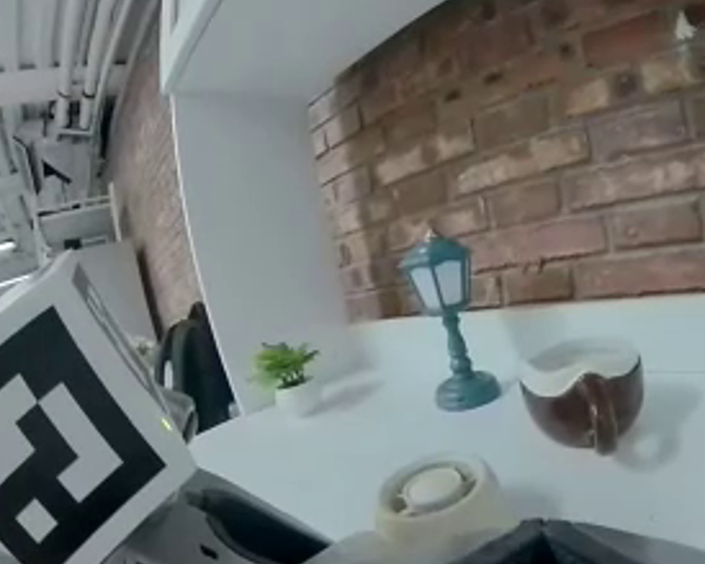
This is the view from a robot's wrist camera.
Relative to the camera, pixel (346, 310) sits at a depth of 790 millimetres.
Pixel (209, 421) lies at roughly 984 millimetres from the camera.
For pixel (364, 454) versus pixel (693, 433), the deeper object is pixel (364, 454).
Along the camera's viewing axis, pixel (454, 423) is 376 millimetres out.
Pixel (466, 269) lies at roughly 402 millimetres from the camera.
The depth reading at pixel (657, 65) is 335 millimetres.
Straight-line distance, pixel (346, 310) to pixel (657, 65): 650 millimetres.
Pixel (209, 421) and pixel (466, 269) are 823 millimetres apart.
